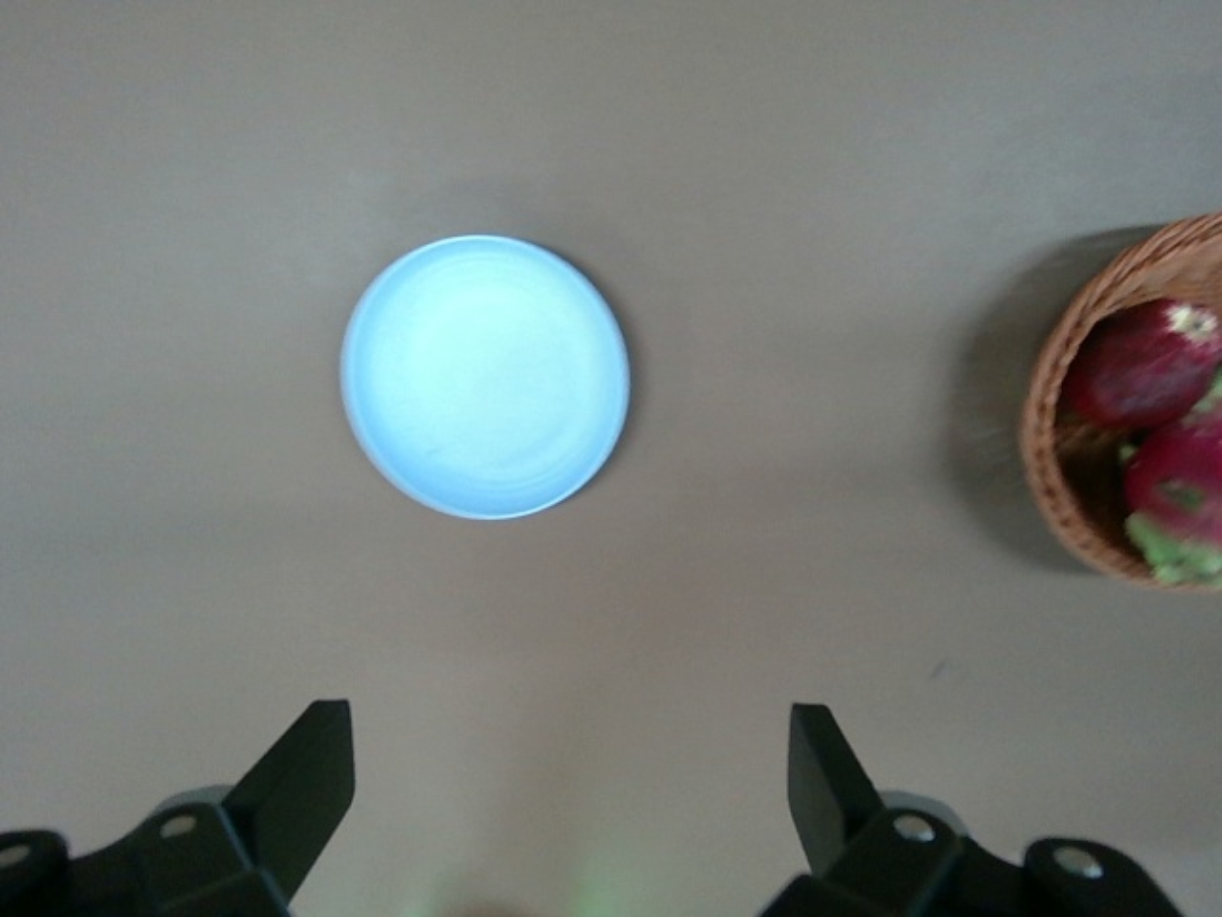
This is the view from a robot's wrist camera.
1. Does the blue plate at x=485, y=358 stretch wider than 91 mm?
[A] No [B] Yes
B
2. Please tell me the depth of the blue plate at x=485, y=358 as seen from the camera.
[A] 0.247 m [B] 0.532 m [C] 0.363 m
B
